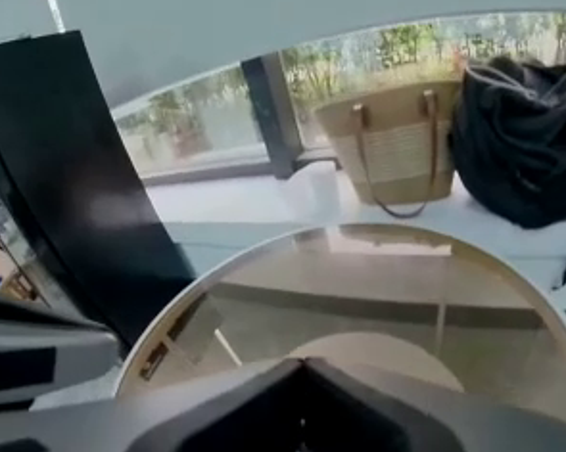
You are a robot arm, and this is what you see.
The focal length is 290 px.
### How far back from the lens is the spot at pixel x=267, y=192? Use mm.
908 mm

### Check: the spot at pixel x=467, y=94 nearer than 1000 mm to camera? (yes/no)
yes

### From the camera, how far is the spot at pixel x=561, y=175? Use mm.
362 mm

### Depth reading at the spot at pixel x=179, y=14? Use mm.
707 mm

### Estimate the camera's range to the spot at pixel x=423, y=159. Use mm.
570 mm

